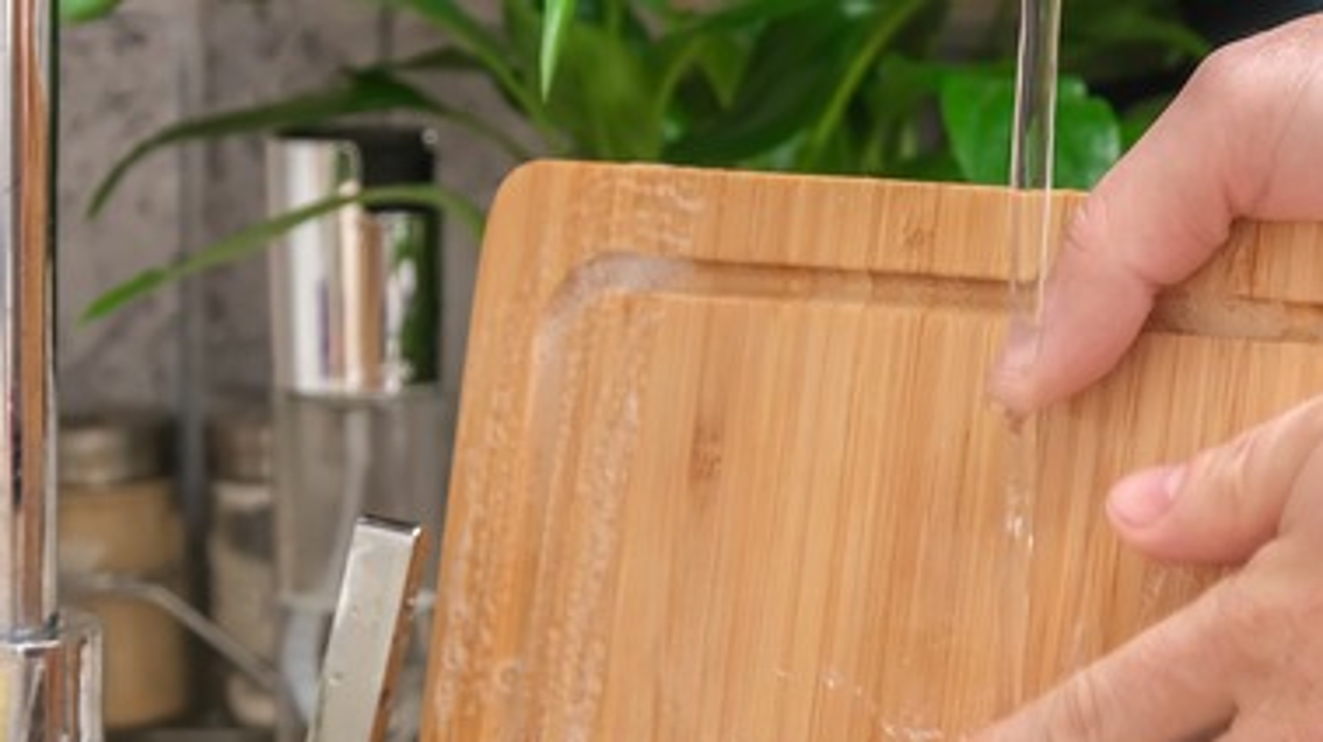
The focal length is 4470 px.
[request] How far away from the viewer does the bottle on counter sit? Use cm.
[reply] around 123.6cm
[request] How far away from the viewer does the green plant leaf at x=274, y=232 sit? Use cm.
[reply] around 119.9cm
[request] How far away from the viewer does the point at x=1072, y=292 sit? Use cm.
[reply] around 92.2cm
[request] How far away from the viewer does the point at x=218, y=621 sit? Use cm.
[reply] around 132.1cm
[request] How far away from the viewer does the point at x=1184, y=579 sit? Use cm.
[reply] around 93.1cm
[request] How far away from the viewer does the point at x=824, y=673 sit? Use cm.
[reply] around 95.2cm
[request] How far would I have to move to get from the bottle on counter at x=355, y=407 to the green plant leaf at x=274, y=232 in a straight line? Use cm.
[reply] around 6.0cm
